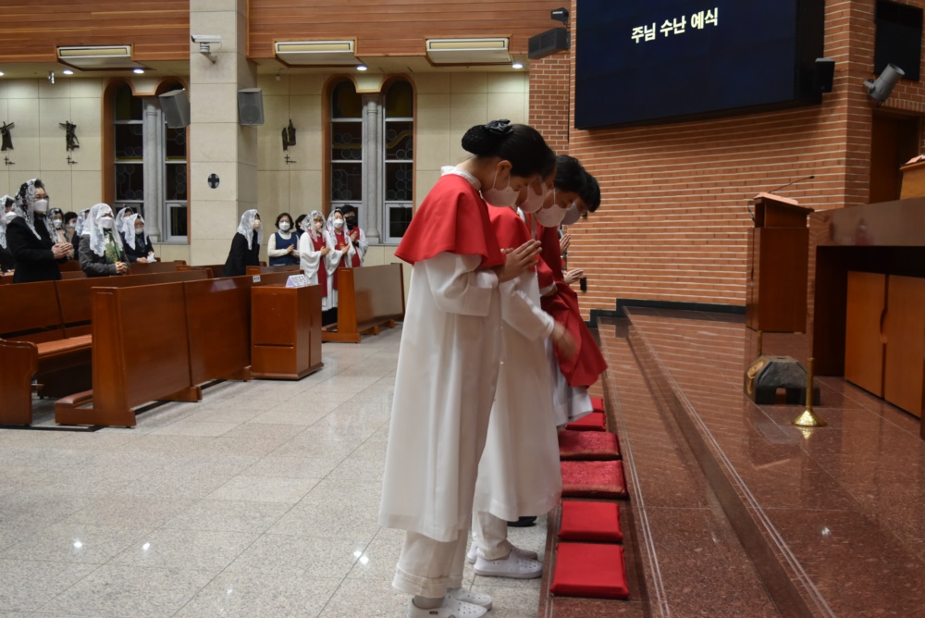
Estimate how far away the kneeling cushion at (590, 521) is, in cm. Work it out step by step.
Opposite edges: (558, 533), (622, 535)
Real size ≈ 21.8 cm
Size in pixels = √((622 - 558)² + (535 - 533)²) = 64 px
Focal length ≈ 930 px
Distance from the camera = focal length · real size / size in pixels = 930 · 21.8 / 64 = 316.8 cm
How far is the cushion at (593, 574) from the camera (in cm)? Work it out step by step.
Opposite edges: (549, 587), (627, 587)
Real size ≈ 22.2 cm
Size in pixels = 627 - 549 = 78 px
Distance from the camera = focal length · real size / size in pixels = 930 · 22.2 / 78 = 264.7 cm
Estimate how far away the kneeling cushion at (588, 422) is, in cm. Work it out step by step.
Opposite edges: (566, 426), (606, 426)
Real size ≈ 22.0 cm
Size in pixels = 606 - 566 = 40 px
Distance from the camera = focal length · real size / size in pixels = 930 · 22.0 / 40 = 511.5 cm
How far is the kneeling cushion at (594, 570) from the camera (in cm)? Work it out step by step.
Opposite edges: (550, 586), (627, 585)
Real size ≈ 22.1 cm
Size in pixels = √((627 - 550)² + (586 - 585)²) = 77 px
Distance from the camera = focal length · real size / size in pixels = 930 · 22.1 / 77 = 266.9 cm
